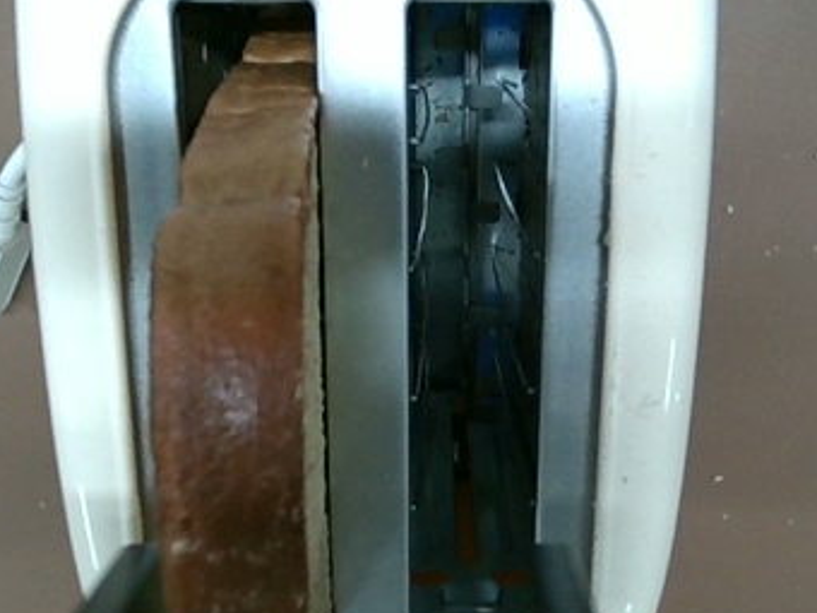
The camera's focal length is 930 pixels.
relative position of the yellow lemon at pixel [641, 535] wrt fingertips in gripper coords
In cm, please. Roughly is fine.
The camera can't see the yellow lemon from here.

Give a pixel on the slice, and its distance along the optical axis in cm.
[239, 419], 12 centimetres

